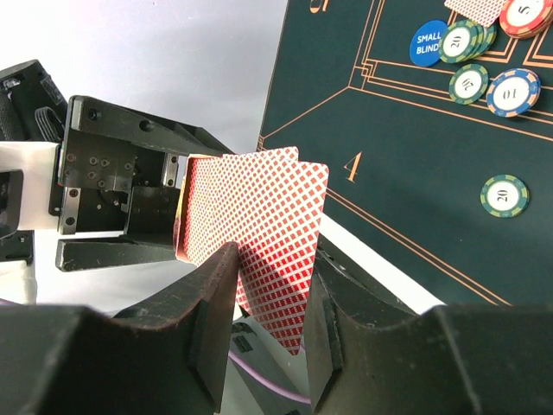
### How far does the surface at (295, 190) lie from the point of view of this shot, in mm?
approx. 120 millimeters

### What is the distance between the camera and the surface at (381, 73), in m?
approx. 0.439 meters

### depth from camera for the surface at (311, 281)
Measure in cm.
approx. 10.7 centimeters

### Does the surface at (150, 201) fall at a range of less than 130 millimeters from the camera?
no

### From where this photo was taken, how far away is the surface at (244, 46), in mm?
approx. 626 millimeters

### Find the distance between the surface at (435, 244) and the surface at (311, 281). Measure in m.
approx. 0.322 meters

